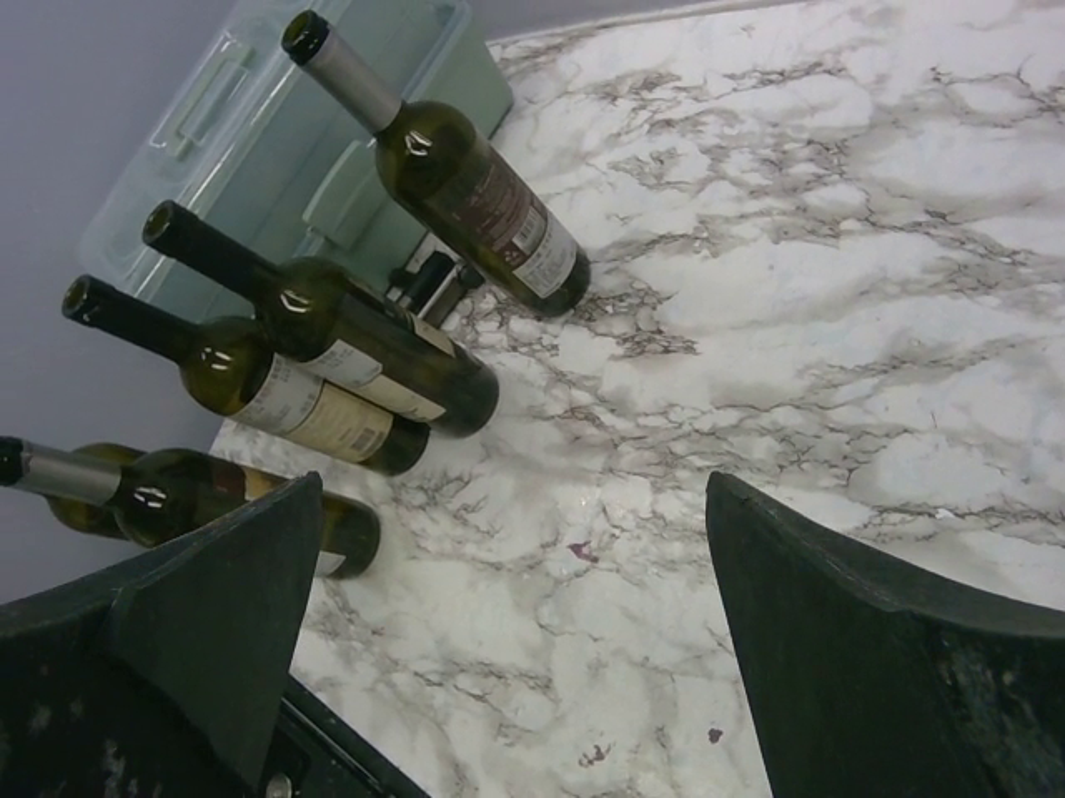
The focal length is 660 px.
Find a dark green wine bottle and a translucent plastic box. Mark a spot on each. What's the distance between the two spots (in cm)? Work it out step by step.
Dark green wine bottle: pixel (441, 170), depth ≈ 41.6 cm
Translucent plastic box: pixel (253, 148), depth ≈ 54.5 cm
Offset in the image plane ≈ 18.9 cm
Depth offset = 54.5 − 41.6 = 12.9 cm
Distance = √(offset in the image plane² + depth offset²) = √(18.9² + 12.9²) = 22.9 cm
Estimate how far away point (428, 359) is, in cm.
49.3
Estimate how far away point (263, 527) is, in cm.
11.7
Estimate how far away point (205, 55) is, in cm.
63.6
